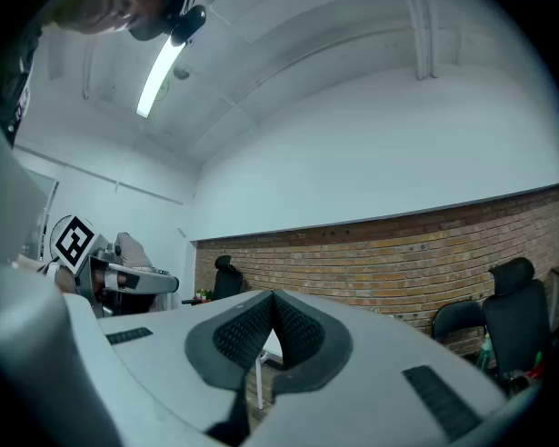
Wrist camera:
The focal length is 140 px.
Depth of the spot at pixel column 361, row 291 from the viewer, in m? 0.922 m, roughly.
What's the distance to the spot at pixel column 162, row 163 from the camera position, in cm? Its depth is about 217.9 cm.
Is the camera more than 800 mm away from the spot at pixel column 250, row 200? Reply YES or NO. YES.
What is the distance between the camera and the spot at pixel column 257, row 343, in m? About 0.082 m.
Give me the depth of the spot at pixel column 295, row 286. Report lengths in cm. The camera is 124.3 cm from the spot at pixel column 295, row 286.
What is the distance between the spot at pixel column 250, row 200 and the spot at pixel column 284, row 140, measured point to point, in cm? Around 84.5 cm.
